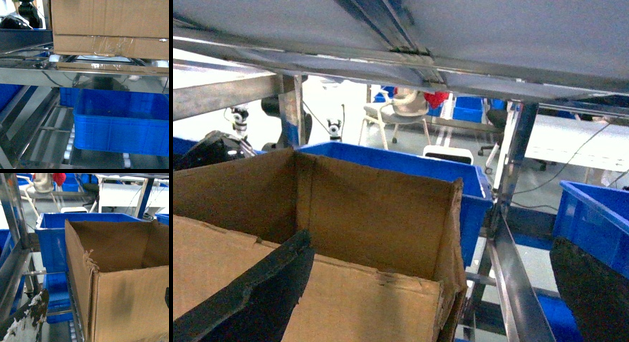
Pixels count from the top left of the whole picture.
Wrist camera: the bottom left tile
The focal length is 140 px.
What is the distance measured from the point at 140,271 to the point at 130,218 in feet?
2.160

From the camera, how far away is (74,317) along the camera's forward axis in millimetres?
382

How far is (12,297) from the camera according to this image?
1.527 ft

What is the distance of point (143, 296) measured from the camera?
0.193m

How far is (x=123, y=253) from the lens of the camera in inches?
20.72

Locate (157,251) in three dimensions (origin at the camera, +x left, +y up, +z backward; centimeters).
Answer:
(-25.3, 2.0, -47.3)

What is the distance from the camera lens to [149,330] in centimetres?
24.1

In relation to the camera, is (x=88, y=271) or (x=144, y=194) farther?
(x=144, y=194)

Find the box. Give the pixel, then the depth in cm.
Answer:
(139,296), 19.1 cm

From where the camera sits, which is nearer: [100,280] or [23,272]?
[100,280]

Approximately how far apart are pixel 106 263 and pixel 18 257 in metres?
0.424

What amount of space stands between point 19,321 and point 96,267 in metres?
0.116

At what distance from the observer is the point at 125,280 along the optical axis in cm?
17.2

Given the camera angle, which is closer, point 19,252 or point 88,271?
point 88,271

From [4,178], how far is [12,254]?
316 mm

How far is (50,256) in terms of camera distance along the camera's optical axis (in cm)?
53.1

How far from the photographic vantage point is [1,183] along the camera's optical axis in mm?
619

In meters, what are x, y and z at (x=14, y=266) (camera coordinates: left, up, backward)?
(0.288, -0.039, -0.615)
